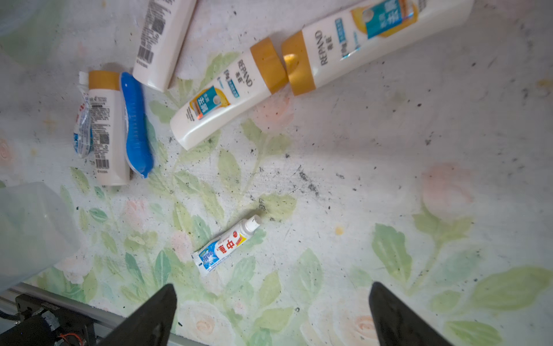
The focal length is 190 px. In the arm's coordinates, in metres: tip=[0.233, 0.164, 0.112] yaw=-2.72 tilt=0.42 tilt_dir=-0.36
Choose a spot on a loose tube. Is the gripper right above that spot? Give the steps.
Loose tube: pixel (224, 248)
Where the gripper would land: (304, 216)
Offset right in the image ~ -0.080 m
Offset up in the image ~ -0.036 m
Image right, in the arm's axes = (cos(yaw), sin(yaw)) = (cos(-2.72), sin(-2.72)) = (-0.912, -0.409)
Image up, in the arm's axes = (-sin(yaw), cos(yaw)) = (0.409, -0.912)
Move = offset right * image right + offset up * image up = -0.080 * (-0.912, -0.409) + (-0.036) * (0.409, -0.912) = (0.058, 0.066) m
Goal = tip + move = (0.233, 0.164) + (0.058, 0.066) = (0.291, 0.230) m
Distance to move = sqrt(0.058**2 + 0.066**2) = 0.088 m
Lined up (within 0.02 m)? 0.088 >= 0.02, so no
